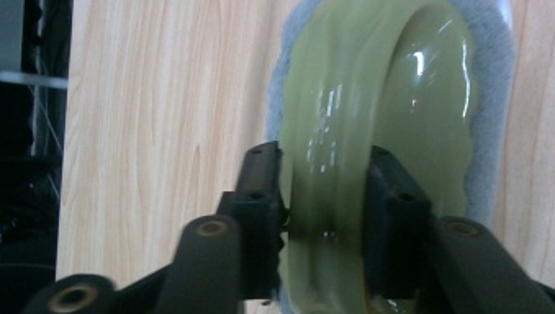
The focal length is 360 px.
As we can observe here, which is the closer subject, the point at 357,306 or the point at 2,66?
the point at 357,306

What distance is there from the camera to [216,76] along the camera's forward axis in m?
0.220

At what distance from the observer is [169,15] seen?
0.246m

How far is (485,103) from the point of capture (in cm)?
12.8

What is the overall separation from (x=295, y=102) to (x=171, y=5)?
189 mm

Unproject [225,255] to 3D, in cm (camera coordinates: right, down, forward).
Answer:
(-1.0, 1.8, 6.6)

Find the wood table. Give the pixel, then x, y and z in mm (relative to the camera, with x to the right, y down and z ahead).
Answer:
[166, 89], at (-78, -47, 251)

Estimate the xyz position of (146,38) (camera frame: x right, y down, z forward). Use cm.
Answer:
(-9.6, -8.7, 26.3)

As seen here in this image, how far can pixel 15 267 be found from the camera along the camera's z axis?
1.260 meters

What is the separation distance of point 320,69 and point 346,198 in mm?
35

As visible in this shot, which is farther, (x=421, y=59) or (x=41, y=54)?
(x=41, y=54)

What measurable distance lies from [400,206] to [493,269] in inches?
0.80

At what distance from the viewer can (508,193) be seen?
132 mm

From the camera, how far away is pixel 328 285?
9.7 centimetres

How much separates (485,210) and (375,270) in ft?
0.250

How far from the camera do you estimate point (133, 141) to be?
0.277 metres

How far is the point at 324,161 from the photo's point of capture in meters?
0.094

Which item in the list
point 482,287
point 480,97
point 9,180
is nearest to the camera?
point 482,287
